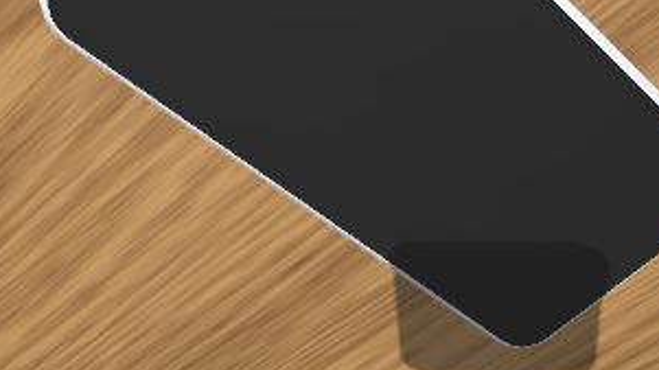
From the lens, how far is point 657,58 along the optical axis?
18.5 centimetres

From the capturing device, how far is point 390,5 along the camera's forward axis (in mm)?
169

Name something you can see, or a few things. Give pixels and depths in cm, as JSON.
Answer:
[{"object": "phone", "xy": [388, 73], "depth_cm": 17.7}]

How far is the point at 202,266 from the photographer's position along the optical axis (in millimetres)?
214

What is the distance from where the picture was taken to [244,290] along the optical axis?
21.9cm
